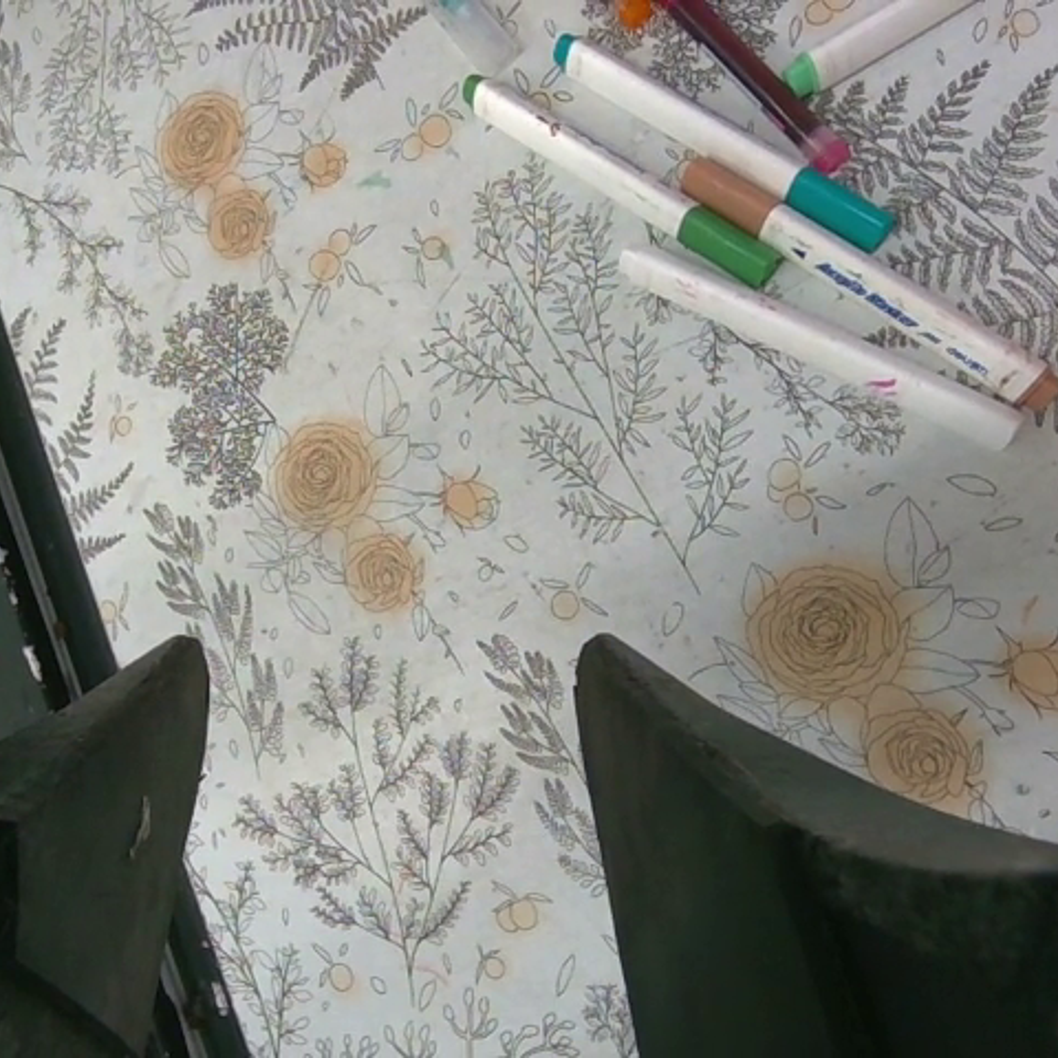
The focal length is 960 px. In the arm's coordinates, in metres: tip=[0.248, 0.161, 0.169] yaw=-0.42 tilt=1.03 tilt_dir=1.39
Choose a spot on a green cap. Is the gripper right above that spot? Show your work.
Green cap: pixel (713, 236)
Spot straight below the gripper: (590, 651)
Error right in the image ≈ 0.044 m
Error up in the image ≈ 0.125 m
Image right, in the arm's axes = (cos(yaw), sin(yaw)) = (cos(-0.42), sin(-0.42)) = (0.913, -0.408)
Image up, in the arm's axes = (-sin(yaw), cos(yaw)) = (0.408, 0.913)
Move = error right × image right + error up × image up = 0.044 × (0.913, -0.408) + 0.125 × (0.408, 0.913) = (0.091, 0.096) m
Target = tip + move = (0.248, 0.161) + (0.091, 0.096) = (0.339, 0.257) m
Distance to move = √(0.091² + 0.096²) = 0.132 m
Lined up (within 0.02 m)? 0.132 ≥ 0.02, so no
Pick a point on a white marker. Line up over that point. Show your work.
White marker: pixel (752, 314)
Spot straight below the gripper: (590, 651)
Error right in the image ≈ 0.054 m
Error up in the image ≈ 0.099 m
Image right, in the arm's axes = (cos(yaw), sin(yaw)) = (cos(-0.42), sin(-0.42)) = (0.913, -0.408)
Image up, in the arm's axes = (-sin(yaw), cos(yaw)) = (0.408, 0.913)
Move = error right × image right + error up × image up = 0.054 × (0.913, -0.408) + 0.099 × (0.408, 0.913) = (0.090, 0.068) m
Target = tip + move = (0.248, 0.161) + (0.090, 0.068) = (0.338, 0.229) m
Distance to move = √(0.090² + 0.068²) = 0.113 m
Lined up to begin with (within 0.02 m)? 0.113 ≥ 0.02, so no
